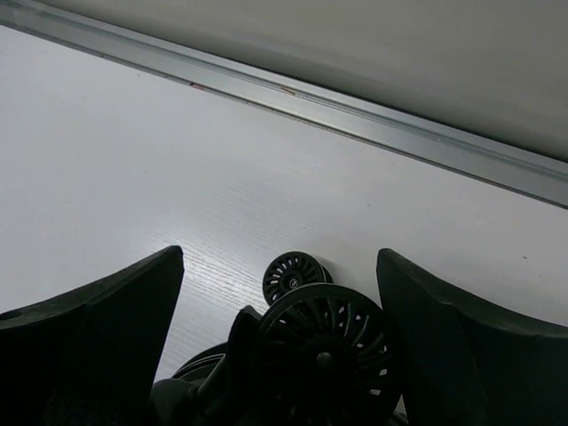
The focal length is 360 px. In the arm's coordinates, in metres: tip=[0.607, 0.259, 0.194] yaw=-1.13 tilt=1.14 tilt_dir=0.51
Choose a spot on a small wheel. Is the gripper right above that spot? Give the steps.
Small wheel: at (293, 270)
Where the gripper would land: (305, 278)
Gap right in the image ≈ -0.010 m
Gap up in the image ≈ 0.007 m
Image right, in the arm's axes = (cos(yaw), sin(yaw)) = (cos(-1.13), sin(-1.13)) = (0.427, -0.904)
Image up, in the arm's axes = (-sin(yaw), cos(yaw)) = (0.904, 0.427)
Move = gap right × image right + gap up × image up = -0.010 × (0.427, -0.904) + 0.007 × (0.904, 0.427) = (0.002, 0.012) m
Target = tip + move = (0.607, 0.259) + (0.002, 0.012) = (0.609, 0.271) m
Length of the move = √(0.002² + 0.012²) = 0.012 m
Lined up (within 0.02 m)? 0.012 < 0.02, so yes
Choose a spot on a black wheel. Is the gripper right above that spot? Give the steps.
Black wheel: at (328, 363)
Where the gripper would land: (305, 278)
Gap right in the image ≈ 0.025 m
Gap up in the image ≈ -0.037 m
Image right, in the arm's axes = (cos(yaw), sin(yaw)) = (cos(-1.13), sin(-1.13)) = (0.427, -0.904)
Image up, in the arm's axes = (-sin(yaw), cos(yaw)) = (0.904, 0.427)
Move = gap right × image right + gap up × image up = 0.025 × (0.427, -0.904) + (-0.037) × (0.904, 0.427) = (-0.023, -0.038) m
Target = tip + move = (0.607, 0.259) + (-0.023, -0.038) = (0.584, 0.221) m
Length of the move = √((-0.023)² + (-0.038)²) = 0.044 m
Lined up (within 0.02 m)? 0.044 ≥ 0.02, so no
